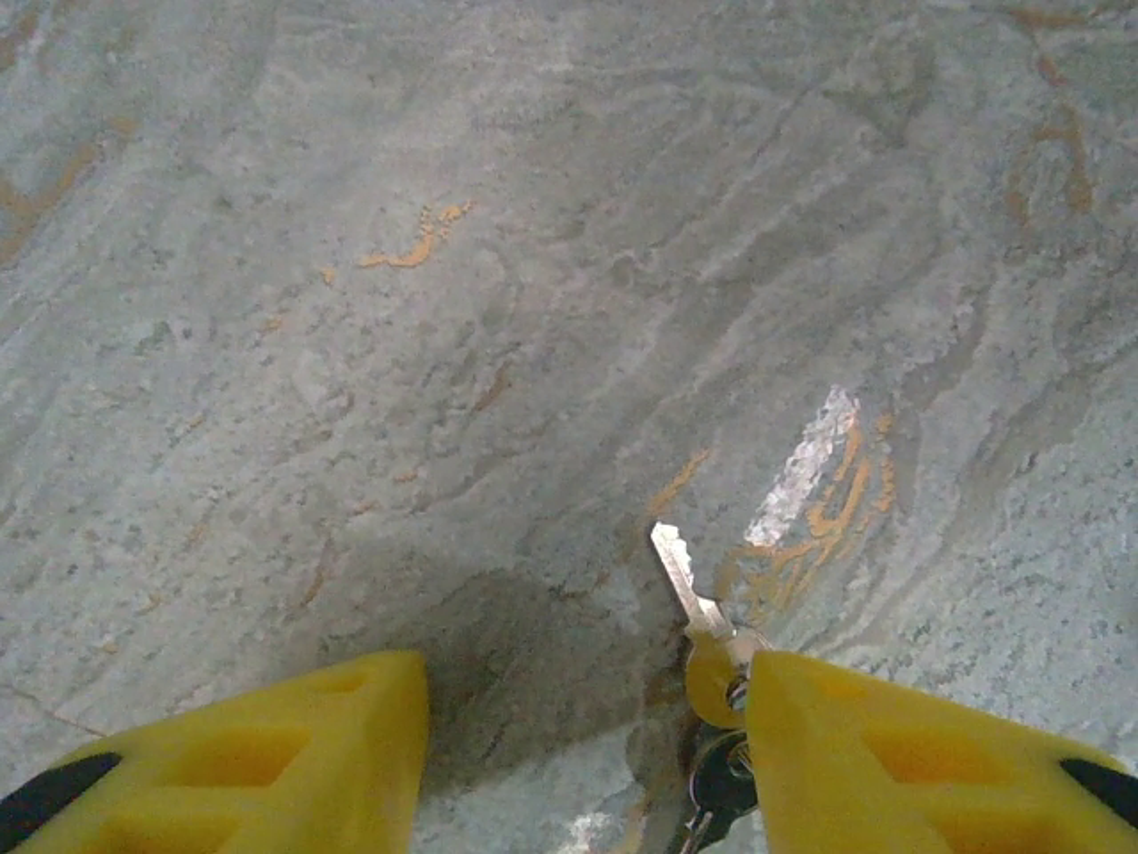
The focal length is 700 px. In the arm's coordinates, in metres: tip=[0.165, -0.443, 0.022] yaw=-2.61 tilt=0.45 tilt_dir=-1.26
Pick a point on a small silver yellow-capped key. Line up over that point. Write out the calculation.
Small silver yellow-capped key: pixel (676, 573)
Spot straight below the gripper: (584, 680)
Error right in the picture ≈ 0.013 m
Error up in the picture ≈ 0.014 m
Picture right, in the arm's axes = (cos(yaw), sin(yaw)) = (cos(-2.61), sin(-2.61)) = (-0.862, -0.507)
Picture up, in the arm's axes = (-sin(yaw), cos(yaw)) = (0.507, -0.862)
Move = error right · picture right + error up · picture up = 0.013 · (-0.862, -0.507) + 0.014 · (0.507, -0.862) = (-0.004, -0.019) m
New position = tip + move = (0.165, -0.443) + (-0.004, -0.019) = (0.161, -0.462) m
Distance to move = √((-0.004)² + (-0.019)²) = 0.019 m
Lined up before moving (within 0.02 m)? 0.019 < 0.02, so yes
